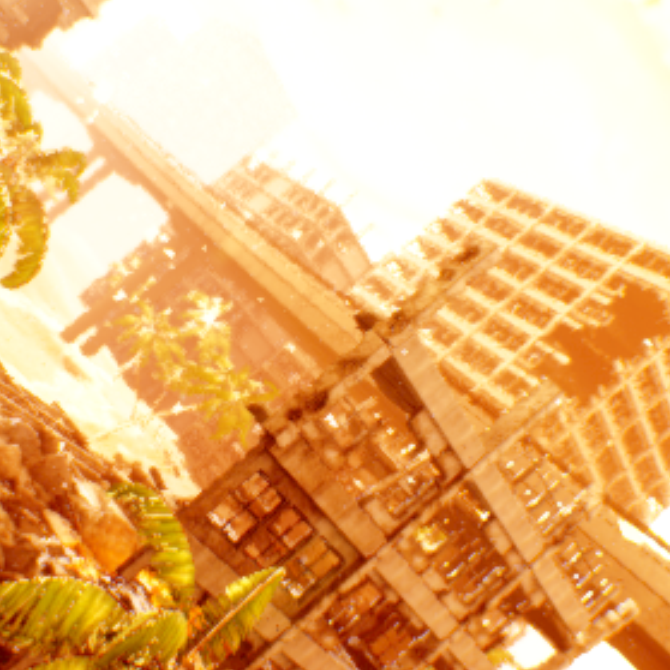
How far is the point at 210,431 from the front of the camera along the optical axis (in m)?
75.2

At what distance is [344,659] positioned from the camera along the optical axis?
2245 centimetres

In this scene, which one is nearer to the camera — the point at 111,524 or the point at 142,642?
the point at 142,642

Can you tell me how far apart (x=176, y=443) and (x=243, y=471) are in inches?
2466

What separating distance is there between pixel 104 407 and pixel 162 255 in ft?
55.7

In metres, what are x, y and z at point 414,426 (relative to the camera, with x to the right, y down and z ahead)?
(1.67, 2.04, 17.57)

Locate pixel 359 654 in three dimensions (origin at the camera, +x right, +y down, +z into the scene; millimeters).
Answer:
(590, 9678, 23725)

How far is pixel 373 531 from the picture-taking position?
18.4 m

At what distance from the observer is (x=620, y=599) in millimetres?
34768

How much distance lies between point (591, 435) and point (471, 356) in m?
11.6

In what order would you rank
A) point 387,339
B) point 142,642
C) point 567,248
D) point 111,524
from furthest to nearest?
point 567,248 > point 111,524 > point 387,339 > point 142,642

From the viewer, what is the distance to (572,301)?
65909 mm

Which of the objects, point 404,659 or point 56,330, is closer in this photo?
point 404,659

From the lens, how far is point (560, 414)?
6304 centimetres

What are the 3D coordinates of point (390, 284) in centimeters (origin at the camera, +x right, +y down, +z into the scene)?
(505, -503, 7753)

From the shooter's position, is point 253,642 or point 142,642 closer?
point 142,642

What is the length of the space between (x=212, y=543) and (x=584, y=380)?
204 ft

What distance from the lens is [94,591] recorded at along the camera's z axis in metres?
9.60

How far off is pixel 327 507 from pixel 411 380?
3.40m

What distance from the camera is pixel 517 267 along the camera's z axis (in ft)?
246

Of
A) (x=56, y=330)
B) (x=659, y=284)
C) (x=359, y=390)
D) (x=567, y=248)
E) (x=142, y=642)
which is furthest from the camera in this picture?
(x=56, y=330)

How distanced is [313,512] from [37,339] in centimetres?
6052

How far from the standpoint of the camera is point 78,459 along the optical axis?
3717cm
